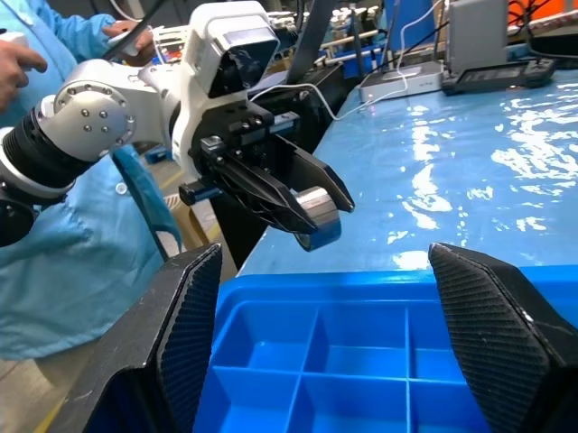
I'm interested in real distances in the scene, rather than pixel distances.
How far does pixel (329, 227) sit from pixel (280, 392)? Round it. About 9 centimetres, straight-line.
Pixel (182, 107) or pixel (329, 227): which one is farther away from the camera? Looks like pixel (182, 107).
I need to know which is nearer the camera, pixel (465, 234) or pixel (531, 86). Pixel (465, 234) is closest.
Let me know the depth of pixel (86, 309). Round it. Maybe 65 centimetres.
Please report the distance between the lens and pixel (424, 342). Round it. The camera is 21 centimetres from pixel (424, 342).
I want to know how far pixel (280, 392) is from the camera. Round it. I'd estimate 19 centimetres.
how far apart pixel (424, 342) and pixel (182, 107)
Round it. It's about 20 centimetres.
